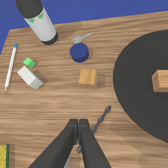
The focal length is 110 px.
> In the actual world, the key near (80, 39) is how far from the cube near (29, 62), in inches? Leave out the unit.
5.4
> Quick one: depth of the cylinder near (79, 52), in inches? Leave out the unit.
9.8
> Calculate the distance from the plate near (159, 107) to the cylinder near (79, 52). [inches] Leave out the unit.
7.5
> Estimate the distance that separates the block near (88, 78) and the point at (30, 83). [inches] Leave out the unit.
4.8
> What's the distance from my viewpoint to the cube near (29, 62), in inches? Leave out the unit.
10.7
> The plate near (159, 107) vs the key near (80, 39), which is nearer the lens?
plate
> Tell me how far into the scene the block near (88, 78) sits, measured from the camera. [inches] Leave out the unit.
8.3
